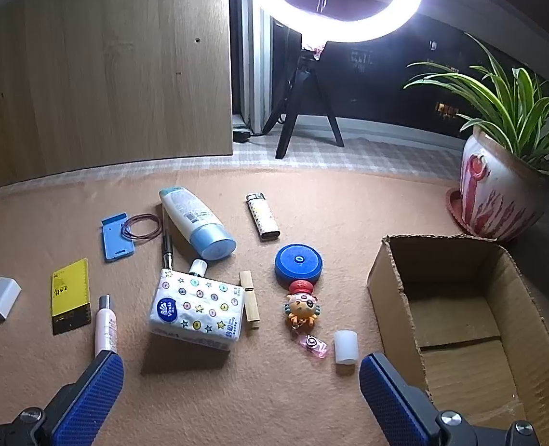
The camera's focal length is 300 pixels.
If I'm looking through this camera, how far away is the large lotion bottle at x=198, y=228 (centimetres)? ~30.8cm
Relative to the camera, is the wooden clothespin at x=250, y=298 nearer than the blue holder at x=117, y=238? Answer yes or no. Yes
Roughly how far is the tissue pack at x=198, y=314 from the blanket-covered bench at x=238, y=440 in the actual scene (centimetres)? ~10.6cm
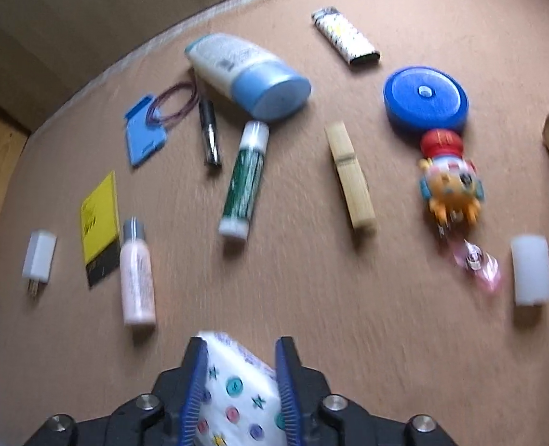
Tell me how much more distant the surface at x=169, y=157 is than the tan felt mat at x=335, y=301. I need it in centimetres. ~8.1cm
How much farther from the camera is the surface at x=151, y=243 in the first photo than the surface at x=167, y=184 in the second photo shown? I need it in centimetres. 12.6cm
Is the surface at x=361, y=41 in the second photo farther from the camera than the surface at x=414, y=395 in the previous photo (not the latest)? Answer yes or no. Yes
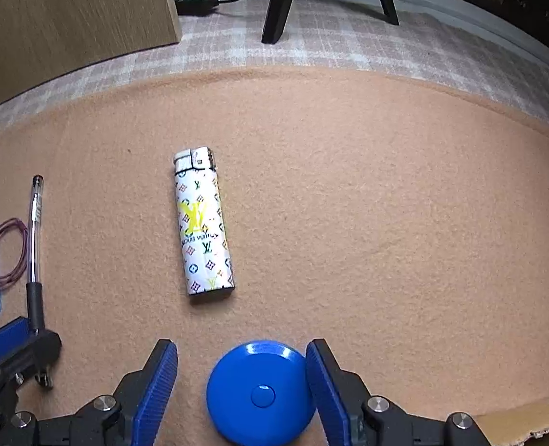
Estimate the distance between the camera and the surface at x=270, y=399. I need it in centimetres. ~10.9cm
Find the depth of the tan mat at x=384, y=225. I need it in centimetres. ~15.2cm
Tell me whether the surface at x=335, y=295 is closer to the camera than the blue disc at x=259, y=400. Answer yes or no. No
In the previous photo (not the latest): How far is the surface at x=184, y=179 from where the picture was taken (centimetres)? ~19.6cm
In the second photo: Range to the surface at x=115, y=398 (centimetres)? ~15.5cm
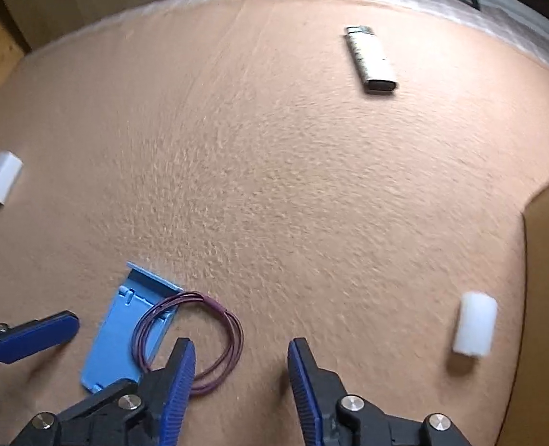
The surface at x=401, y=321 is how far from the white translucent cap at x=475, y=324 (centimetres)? ~3.8cm
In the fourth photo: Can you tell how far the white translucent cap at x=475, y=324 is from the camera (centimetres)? ~11.0cm
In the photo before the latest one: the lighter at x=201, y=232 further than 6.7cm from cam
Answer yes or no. Yes
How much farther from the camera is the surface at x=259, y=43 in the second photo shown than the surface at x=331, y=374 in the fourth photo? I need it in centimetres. 13.7cm
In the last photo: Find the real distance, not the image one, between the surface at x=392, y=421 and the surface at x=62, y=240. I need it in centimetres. ~21.4cm
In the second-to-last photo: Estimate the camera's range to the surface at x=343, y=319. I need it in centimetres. ~13.5cm
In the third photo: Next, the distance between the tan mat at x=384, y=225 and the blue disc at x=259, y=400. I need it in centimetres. ~10.7cm
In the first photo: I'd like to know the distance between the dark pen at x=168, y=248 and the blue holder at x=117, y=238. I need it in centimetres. ~7.7cm
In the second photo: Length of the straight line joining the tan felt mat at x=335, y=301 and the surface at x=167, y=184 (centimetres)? ~14.1cm
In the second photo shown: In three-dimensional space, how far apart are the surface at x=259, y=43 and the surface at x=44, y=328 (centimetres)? ~33.4cm
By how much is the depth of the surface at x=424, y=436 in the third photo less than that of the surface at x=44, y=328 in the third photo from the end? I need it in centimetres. 15.3cm
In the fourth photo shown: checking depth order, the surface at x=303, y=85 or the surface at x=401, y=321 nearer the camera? The surface at x=401, y=321
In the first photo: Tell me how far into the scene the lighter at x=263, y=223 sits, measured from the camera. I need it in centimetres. ~35.1cm
